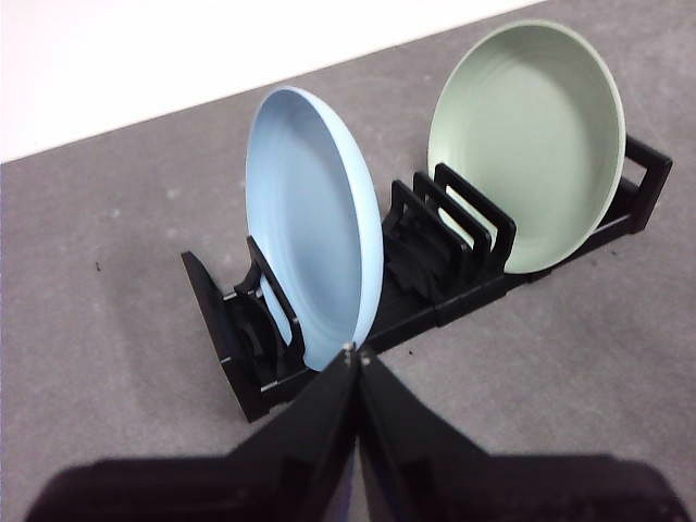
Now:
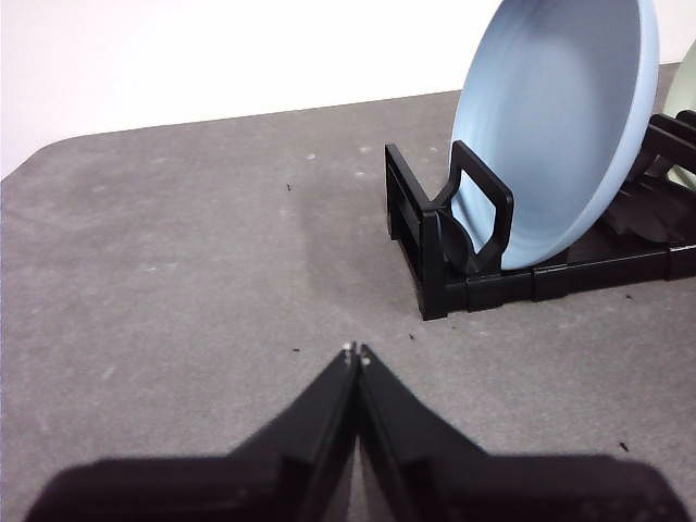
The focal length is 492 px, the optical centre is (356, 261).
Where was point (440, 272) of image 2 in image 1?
[252, 388]
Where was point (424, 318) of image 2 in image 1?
[249, 420]
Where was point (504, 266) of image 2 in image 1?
[308, 363]
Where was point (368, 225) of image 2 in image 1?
[187, 308]
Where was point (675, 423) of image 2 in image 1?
hidden
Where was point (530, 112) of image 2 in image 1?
[306, 208]
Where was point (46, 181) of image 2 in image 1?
out of view
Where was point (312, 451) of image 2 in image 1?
on the gripper
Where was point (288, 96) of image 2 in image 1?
[75, 123]
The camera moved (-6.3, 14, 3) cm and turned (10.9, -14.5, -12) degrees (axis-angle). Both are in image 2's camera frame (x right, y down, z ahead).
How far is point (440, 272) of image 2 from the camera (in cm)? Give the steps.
In image 1: (252, 388)
Lens distortion: small
With the camera's turn undone = (252, 388) rotated by (-10.9, 14.5, 12) degrees = (340, 476)
Disparity in y = 476 - 272 = 204 px
Pixels from centre = 476 - 261 = 215 px
Depth = (focal length * move down - pixels from centre * move ahead) / disparity = (492 * 14 - 215 * 3) / 204 = (6888 - 645) / 204 = 6243 / 204 = 30.6 cm
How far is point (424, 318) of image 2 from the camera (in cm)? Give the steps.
In image 1: (249, 420)
Lens distortion: small
With the camera's turn undone = (249, 420) rotated by (-10.9, 14.5, 12) degrees = (329, 509)
Disparity in y = 509 - 318 = 191 px
Pixels from centre = 509 - 261 = 248 px
Depth = (focal length * move down - pixels from centre * move ahead) / disparity = (492 * 14 - 248 * 3) / 191 = (6888 - 744) / 191 = 6144 / 191 = 32.2 cm
